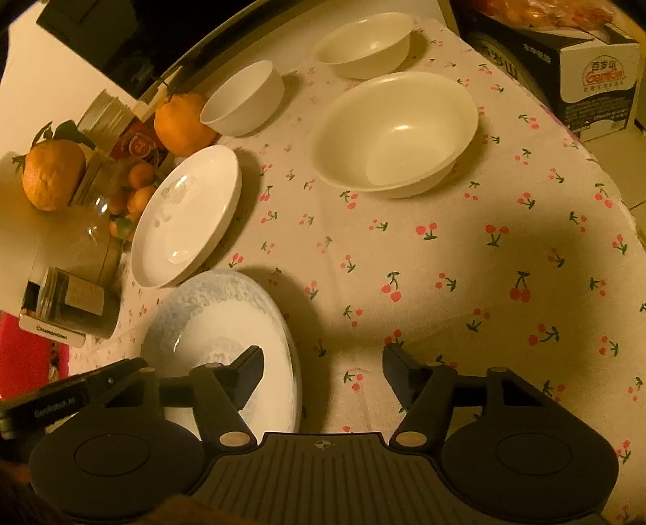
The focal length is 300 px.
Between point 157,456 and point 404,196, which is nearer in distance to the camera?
point 157,456

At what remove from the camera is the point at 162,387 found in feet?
0.259

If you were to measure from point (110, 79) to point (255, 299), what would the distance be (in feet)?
1.430

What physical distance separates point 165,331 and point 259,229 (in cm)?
12.6

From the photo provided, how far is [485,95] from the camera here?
0.191 metres

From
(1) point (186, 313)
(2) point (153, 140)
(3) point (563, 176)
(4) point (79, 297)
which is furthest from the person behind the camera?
(2) point (153, 140)

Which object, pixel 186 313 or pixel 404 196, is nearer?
pixel 404 196

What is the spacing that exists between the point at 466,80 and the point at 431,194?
0.444ft

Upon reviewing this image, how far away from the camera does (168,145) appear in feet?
1.171

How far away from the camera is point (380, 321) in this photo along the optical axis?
178 millimetres

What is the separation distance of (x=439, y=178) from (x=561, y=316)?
10.9 centimetres

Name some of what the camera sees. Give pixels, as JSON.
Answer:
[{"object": "carton", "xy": [594, 81]}]

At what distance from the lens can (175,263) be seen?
304 millimetres

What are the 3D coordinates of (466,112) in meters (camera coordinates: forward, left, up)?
(0.153, -0.090, 0.105)

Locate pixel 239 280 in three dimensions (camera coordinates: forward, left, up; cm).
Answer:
(21.0, 6.0, -0.1)

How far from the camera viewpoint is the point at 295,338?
0.667ft

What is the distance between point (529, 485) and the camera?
3.6 cm

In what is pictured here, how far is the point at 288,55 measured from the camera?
1.173 ft
